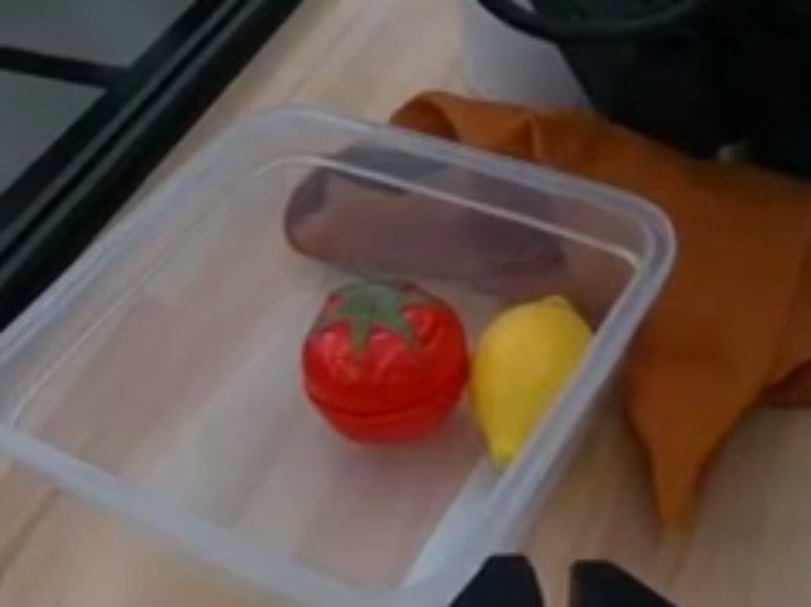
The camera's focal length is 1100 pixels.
- To grasp the red produce at (388, 361), what opening width is needed in centimeters?
- Approx. 5.2cm
- Along the viewing direction, how far away is the red produce at (388, 361) in centimeters?
- Approx. 34.0cm
